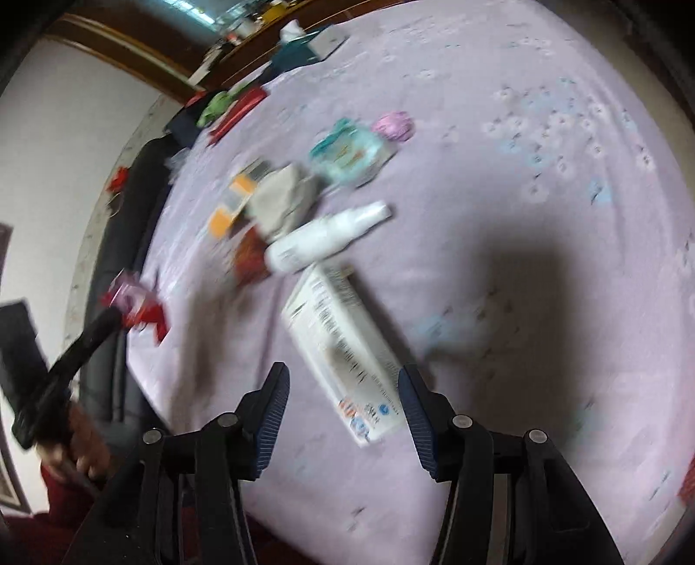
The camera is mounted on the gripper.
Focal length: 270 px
Q1. Along the viewing direction, how far away is the surface at column 555, row 401? Answer in a sentence.
A1. Looking through the camera, the surface at column 555, row 401 is about 0.098 m away.

Q2. Along the viewing direction, how far away is the surface at column 210, row 402? Answer in a sentence.
A2. Looking through the camera, the surface at column 210, row 402 is about 0.245 m away.

Q3. Along the viewing direction, how far away is the surface at column 440, row 379? Answer in a sentence.
A3. Looking through the camera, the surface at column 440, row 379 is about 0.138 m away.

Q4. Along the viewing direction, how far away is the surface at column 495, row 121? Answer in a sentence.
A4. Looking through the camera, the surface at column 495, row 121 is about 0.150 m away.

Q5. Along the viewing direction, how far away is the surface at column 188, row 223? Answer in a sentence.
A5. Looking through the camera, the surface at column 188, row 223 is about 0.402 m away.

Q6. Along the viewing direction, how far away is the surface at column 140, row 353? Answer in a sentence.
A6. Looking through the camera, the surface at column 140, row 353 is about 0.425 m away.

Q7. Depth reading at the surface at column 413, row 276? Answer in a sentence.
A7. The camera sees the surface at column 413, row 276 at a depth of 0.163 m.

Q8. The surface at column 555, row 401 and the surface at column 140, row 353: distance? Answer in a sentence.
A8. Measured in 3D, the distance from the surface at column 555, row 401 to the surface at column 140, row 353 is 0.623 m.

